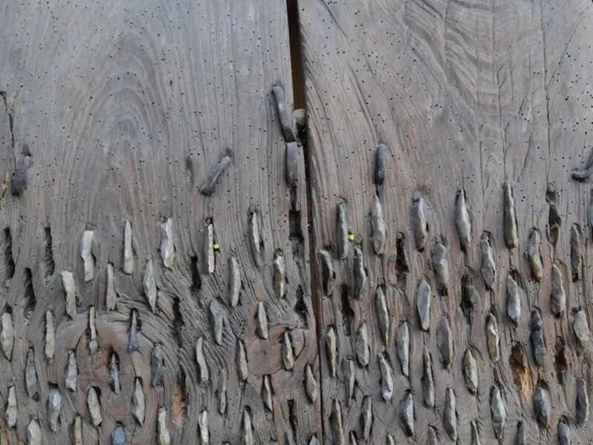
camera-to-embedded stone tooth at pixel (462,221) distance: 55.8 cm
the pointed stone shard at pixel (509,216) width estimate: 0.7 cm
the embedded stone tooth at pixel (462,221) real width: 1.0 cm
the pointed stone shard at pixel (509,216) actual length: 4.4 cm
